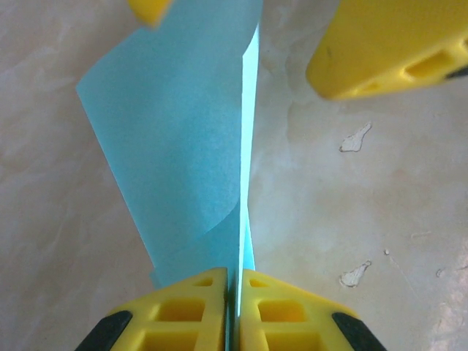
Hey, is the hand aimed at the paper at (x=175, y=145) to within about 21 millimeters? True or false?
false
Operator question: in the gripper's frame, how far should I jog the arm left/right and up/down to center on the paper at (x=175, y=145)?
It's 2.5 centimeters left and 2.9 centimeters up in the gripper's frame.
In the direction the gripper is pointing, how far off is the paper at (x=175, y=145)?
Close to 5.1 centimeters.
